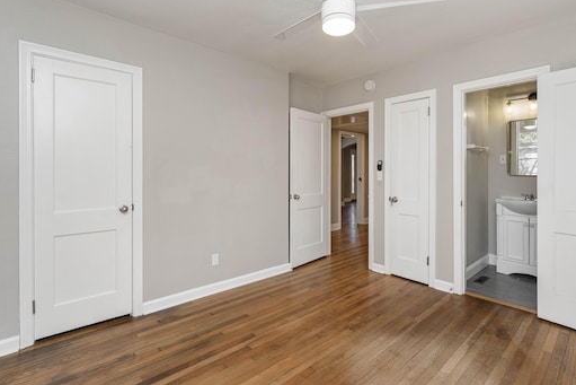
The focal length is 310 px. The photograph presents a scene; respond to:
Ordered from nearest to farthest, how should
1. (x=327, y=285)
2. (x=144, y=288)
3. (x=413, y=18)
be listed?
(x=413, y=18), (x=144, y=288), (x=327, y=285)

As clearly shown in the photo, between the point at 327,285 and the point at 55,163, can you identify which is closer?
the point at 55,163

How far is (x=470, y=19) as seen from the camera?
2.51 meters

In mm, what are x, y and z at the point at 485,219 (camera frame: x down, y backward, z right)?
(362, -4138, 2675)

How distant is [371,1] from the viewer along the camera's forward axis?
1.70 metres

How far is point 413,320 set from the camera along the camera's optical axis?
9.10 feet

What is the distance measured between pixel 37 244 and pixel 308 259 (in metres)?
2.97

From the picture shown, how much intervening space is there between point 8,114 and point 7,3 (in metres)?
0.78

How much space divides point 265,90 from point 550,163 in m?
2.98

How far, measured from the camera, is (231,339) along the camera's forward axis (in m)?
2.55

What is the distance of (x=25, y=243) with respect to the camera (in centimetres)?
244

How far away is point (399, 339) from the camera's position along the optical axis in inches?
97.0

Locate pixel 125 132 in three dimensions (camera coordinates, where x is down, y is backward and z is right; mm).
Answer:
(-534, -2829, -1426)

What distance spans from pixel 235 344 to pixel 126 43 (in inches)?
106

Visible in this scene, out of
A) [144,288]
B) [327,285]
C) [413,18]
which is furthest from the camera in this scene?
[327,285]

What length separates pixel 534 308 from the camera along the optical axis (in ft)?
9.43

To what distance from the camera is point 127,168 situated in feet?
9.40

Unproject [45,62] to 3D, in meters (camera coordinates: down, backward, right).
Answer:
(-0.99, -2.44, -1.84)

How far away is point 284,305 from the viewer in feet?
10.3

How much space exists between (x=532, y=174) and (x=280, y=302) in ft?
11.5

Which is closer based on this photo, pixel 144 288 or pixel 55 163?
pixel 55 163

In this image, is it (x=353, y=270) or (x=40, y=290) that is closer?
(x=40, y=290)

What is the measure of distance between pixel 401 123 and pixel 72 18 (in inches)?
132
